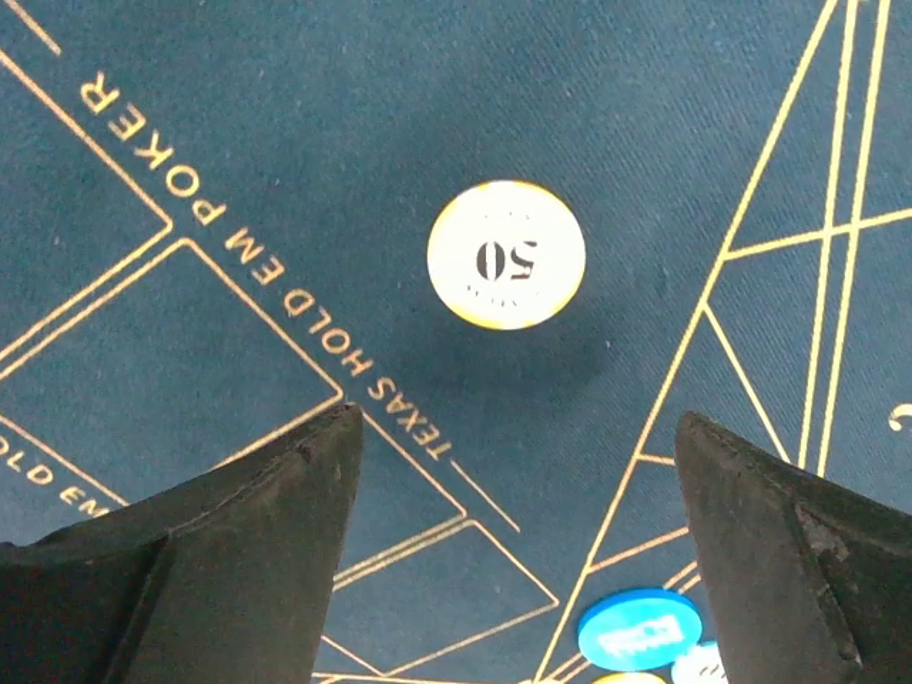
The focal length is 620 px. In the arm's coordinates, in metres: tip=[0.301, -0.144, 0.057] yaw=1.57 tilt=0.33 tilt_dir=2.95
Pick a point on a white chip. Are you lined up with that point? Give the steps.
White chip: at (505, 241)
Going straight down, the gripper lands at: (510, 351)
Error right in the image ≈ -0.002 m
Error up in the image ≈ 0.035 m
Image right, in the arm's axes = (cos(yaw), sin(yaw)) = (cos(1.57), sin(1.57)) = (0.001, 1.000)
Image up, in the arm's axes = (-sin(yaw), cos(yaw)) = (-1.000, 0.001)
Move = error right × image right + error up × image up = -0.002 × (0.001, 1.000) + 0.035 × (-1.000, 0.001) = (-0.035, -0.002) m
Goal = tip + move = (0.301, -0.144) + (-0.035, -0.002) = (0.266, -0.146) m
Length of the move = √((-0.035)² + (-0.002)²) = 0.035 m
Lined up (within 0.02 m)? 0.035 ≥ 0.02, so no
